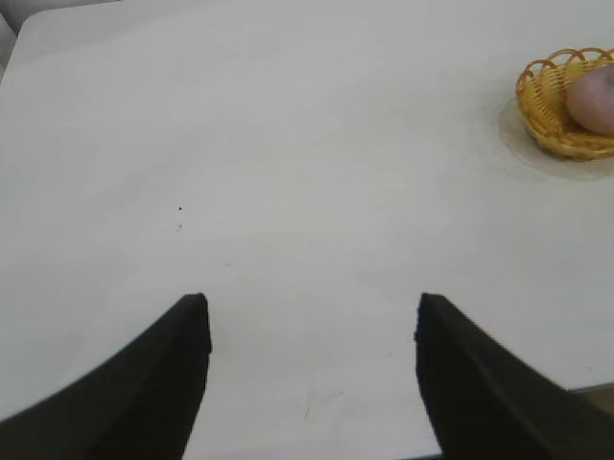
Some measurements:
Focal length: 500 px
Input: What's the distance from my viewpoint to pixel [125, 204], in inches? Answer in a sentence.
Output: The camera sees pixel [125, 204] at a depth of 17.4 inches.
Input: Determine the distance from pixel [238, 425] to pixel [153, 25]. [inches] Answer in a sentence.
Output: The segment joining pixel [238, 425] and pixel [153, 25] has a length of 18.8 inches.
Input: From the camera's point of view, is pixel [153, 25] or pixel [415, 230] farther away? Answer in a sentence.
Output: Of the two, pixel [415, 230] and pixel [153, 25], the farther is pixel [153, 25].
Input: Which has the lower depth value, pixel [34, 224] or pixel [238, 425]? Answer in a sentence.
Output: Pixel [34, 224] and pixel [238, 425] differ in depth, and the closer of them is pixel [238, 425].
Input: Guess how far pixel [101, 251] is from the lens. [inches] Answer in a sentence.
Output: In camera coordinates, pixel [101, 251] has a depth of 16.3 inches.
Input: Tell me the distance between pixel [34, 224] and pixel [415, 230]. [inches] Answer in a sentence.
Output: Taking depth into account, pixel [34, 224] and pixel [415, 230] are 12.9 inches apart.
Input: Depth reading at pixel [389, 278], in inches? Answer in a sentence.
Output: Pixel [389, 278] is at a depth of 15.3 inches.
